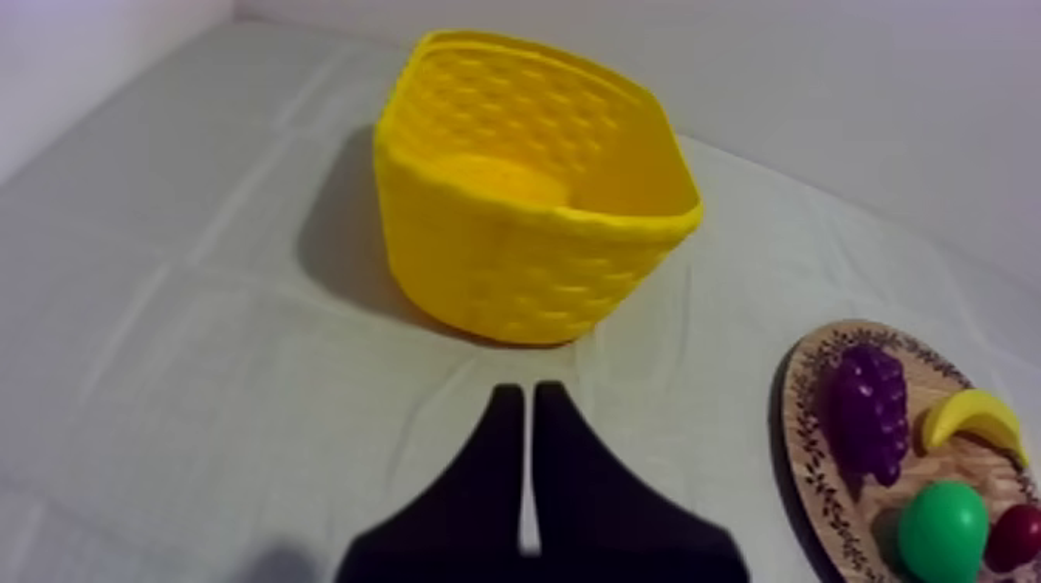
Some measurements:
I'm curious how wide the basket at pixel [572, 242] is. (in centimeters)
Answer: 17.3 cm
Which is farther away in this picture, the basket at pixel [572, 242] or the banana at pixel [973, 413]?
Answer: It would be the banana.
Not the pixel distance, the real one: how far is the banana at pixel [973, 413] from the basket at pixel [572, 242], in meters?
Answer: 0.409 m
